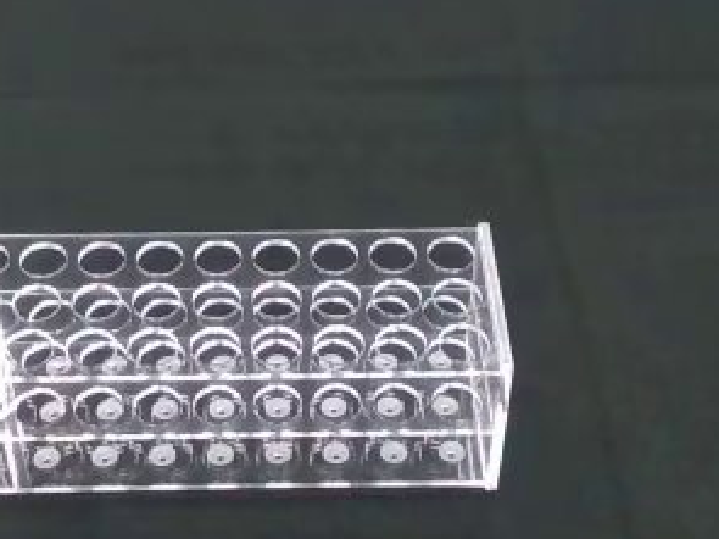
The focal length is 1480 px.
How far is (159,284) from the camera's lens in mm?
603

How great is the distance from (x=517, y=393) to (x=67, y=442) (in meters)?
0.194

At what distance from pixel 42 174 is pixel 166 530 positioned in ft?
0.748

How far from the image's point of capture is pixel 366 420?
0.607m

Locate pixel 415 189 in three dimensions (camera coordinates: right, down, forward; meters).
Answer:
(0.028, -0.040, 0.748)

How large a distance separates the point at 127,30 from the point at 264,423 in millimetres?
316

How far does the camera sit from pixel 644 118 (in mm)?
793

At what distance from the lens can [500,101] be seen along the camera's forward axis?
80.1cm

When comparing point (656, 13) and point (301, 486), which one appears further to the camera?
point (656, 13)

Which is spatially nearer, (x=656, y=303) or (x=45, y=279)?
(x=45, y=279)

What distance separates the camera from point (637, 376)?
66.5cm

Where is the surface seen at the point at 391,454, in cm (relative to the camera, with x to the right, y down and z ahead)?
(1.3, 7.5, 61.6)

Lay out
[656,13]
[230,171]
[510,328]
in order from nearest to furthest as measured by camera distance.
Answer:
1. [510,328]
2. [230,171]
3. [656,13]

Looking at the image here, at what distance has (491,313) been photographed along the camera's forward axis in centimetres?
58.5

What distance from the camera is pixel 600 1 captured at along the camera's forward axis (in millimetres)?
871

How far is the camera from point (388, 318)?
621 millimetres

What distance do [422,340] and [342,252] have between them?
49 millimetres

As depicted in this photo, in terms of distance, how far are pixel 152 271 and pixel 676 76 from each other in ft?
1.137

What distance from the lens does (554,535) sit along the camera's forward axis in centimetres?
60.5

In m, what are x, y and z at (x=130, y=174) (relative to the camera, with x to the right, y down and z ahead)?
(-0.116, -0.048, 0.748)

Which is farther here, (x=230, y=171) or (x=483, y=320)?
(x=230, y=171)

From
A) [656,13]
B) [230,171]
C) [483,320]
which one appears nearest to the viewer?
[483,320]

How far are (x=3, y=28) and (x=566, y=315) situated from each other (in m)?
0.367
